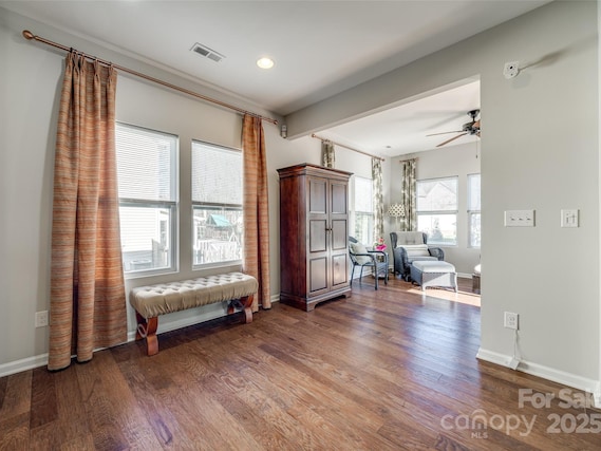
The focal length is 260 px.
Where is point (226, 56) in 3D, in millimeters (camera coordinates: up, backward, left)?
(1638, -2523, 724)

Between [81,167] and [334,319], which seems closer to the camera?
[81,167]

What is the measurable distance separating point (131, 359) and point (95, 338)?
0.42 metres

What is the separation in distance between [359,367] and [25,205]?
2924mm

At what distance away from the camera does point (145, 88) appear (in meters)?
2.60

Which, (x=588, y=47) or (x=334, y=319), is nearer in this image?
(x=588, y=47)

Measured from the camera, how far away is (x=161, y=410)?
62.8 inches

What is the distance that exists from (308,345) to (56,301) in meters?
2.10

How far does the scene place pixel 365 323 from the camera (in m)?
3.04

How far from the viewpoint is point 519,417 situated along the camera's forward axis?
1.62 meters

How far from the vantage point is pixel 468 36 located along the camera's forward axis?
233 centimetres

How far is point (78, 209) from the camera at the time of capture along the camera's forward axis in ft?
6.81

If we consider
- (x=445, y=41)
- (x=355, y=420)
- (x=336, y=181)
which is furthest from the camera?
(x=336, y=181)

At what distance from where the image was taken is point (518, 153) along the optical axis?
214 centimetres

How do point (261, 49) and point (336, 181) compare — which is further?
point (336, 181)

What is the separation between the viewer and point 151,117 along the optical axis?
8.64 feet

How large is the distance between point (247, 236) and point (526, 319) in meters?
2.78

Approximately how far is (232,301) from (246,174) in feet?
5.31

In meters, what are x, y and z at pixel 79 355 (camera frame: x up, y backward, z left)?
(-1.05, -2.05, 1.79)

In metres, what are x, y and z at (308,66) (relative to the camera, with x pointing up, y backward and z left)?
(1.65, -2.73, -0.08)

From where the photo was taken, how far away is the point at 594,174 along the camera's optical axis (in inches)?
73.3

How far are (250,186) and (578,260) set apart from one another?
3.05m

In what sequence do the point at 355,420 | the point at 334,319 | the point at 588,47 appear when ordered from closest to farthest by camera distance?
the point at 355,420 < the point at 588,47 < the point at 334,319
